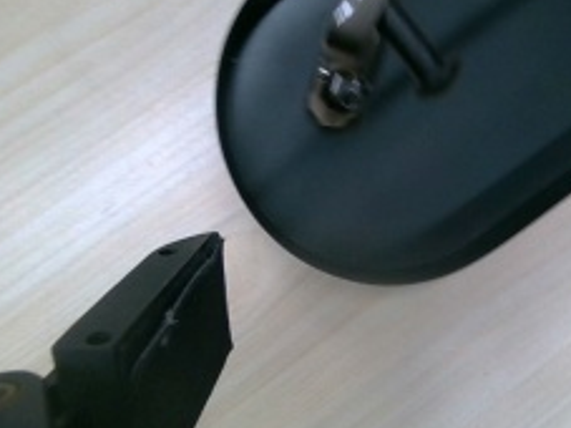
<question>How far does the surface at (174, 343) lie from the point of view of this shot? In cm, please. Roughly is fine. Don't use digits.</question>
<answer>eight centimetres</answer>
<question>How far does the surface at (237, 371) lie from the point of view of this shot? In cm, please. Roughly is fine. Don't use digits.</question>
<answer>twenty-seven centimetres</answer>
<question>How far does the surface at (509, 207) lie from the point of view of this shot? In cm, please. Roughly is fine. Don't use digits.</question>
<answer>twenty-six centimetres</answer>
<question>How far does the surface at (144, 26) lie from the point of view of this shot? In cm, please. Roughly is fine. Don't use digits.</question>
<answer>twenty-six centimetres</answer>
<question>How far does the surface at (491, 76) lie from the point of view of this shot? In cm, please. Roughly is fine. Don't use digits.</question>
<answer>twenty-five centimetres</answer>
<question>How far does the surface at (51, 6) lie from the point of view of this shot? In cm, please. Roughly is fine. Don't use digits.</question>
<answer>twenty-six centimetres</answer>
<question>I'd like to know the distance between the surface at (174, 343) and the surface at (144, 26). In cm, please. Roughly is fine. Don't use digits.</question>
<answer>twenty-one centimetres</answer>
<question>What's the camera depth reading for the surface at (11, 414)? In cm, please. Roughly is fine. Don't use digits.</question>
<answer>six centimetres</answer>
